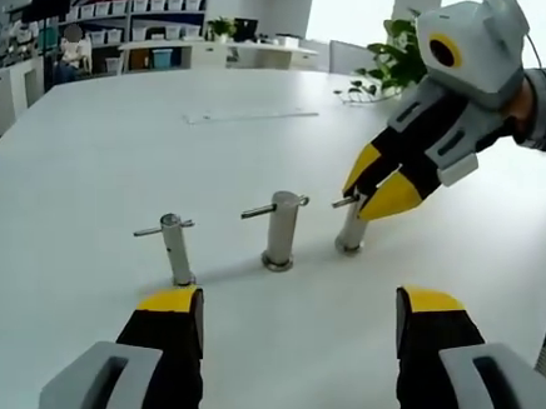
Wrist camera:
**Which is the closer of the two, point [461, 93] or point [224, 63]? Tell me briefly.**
Between point [461, 93] and point [224, 63], the one closer to the camera is point [461, 93].

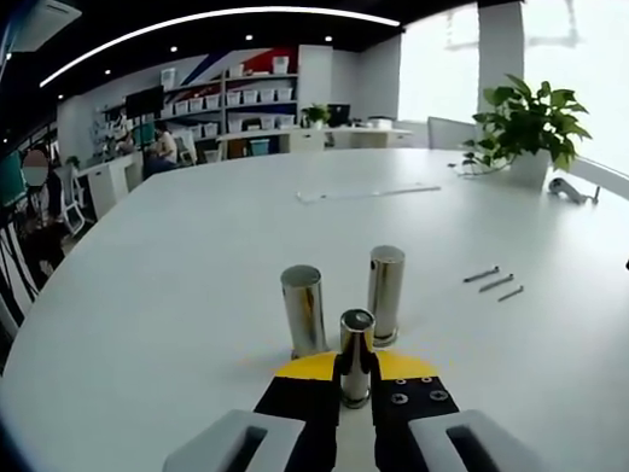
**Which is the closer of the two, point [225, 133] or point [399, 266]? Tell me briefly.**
Between point [225, 133] and point [399, 266], the one closer to the camera is point [399, 266].

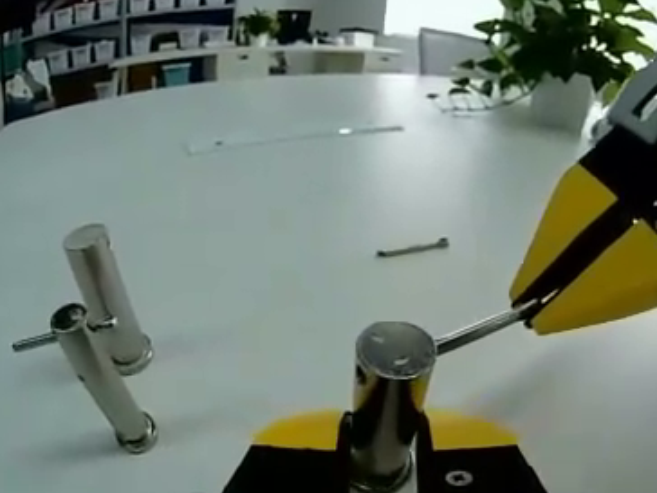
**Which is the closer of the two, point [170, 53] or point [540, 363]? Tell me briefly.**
Between point [170, 53] and point [540, 363], the one closer to the camera is point [540, 363].

